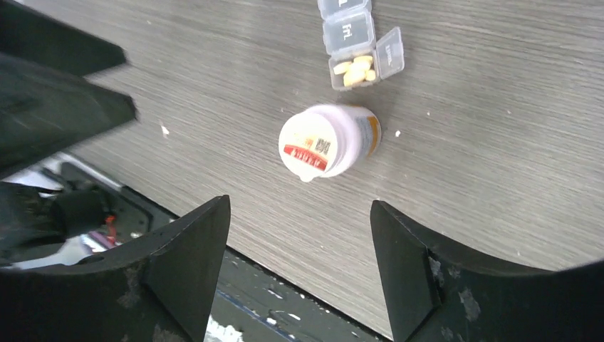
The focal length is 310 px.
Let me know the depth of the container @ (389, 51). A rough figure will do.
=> The depth is 22 centimeters.
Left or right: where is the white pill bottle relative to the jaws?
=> Right, no doubt.
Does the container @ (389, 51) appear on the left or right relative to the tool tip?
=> The container @ (389, 51)? right.
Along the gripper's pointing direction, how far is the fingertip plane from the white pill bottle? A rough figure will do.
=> About 5 centimeters.
